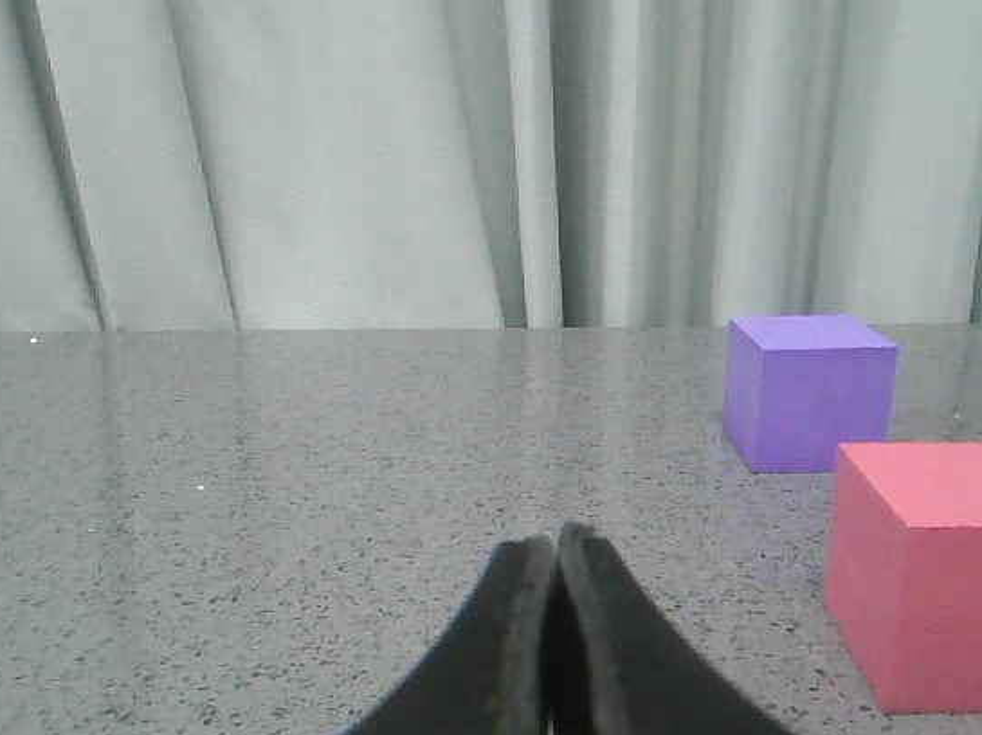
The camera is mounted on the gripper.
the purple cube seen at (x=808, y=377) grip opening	3 inches
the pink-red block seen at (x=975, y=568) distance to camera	9 inches
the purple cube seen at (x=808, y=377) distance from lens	15 inches
